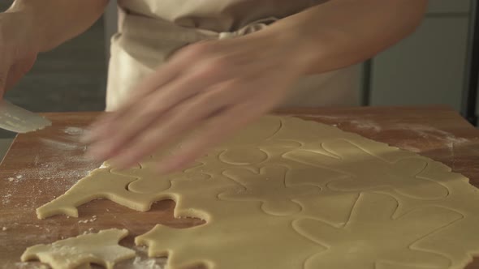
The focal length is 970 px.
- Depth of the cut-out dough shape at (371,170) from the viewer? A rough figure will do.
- 70 cm
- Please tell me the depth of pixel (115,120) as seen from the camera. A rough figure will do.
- 58 cm
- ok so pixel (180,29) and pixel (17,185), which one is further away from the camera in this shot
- Pixel (180,29)
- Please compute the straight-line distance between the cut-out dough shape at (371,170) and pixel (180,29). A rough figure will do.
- 22 cm
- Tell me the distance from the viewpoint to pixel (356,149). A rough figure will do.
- 74 cm
